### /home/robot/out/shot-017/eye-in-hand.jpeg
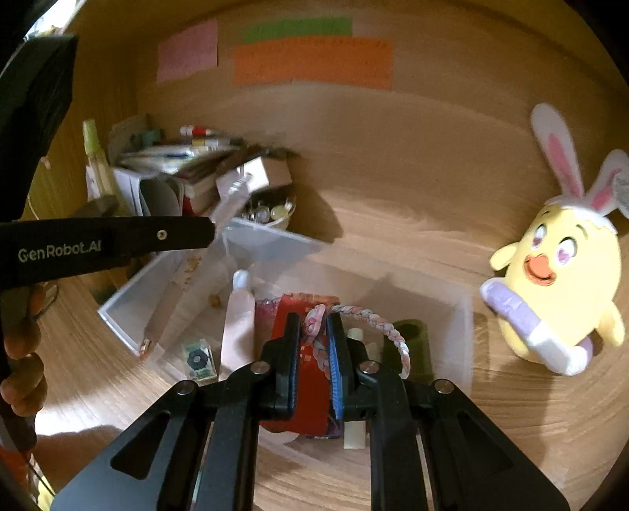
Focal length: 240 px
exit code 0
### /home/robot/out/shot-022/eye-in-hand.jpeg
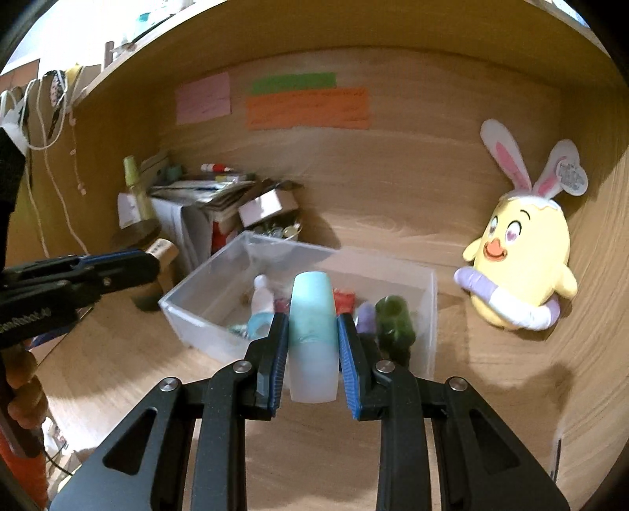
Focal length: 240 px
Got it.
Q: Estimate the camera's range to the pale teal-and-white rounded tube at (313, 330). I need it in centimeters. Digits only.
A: 11.1
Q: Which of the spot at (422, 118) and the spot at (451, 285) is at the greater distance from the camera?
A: spot at (451, 285)
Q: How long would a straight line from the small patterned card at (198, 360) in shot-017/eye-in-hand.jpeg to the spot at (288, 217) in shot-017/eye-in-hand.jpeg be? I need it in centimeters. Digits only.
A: 19.2
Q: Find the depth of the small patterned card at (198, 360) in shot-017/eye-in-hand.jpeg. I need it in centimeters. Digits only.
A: 18.0
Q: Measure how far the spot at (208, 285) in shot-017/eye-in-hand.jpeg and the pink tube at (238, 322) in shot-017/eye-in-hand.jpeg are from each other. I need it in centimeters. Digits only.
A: 6.7
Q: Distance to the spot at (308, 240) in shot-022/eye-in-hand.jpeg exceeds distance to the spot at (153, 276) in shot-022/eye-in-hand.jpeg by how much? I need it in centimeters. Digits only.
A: 32.0
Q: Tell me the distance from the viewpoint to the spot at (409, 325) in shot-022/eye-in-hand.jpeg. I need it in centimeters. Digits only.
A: 23.4
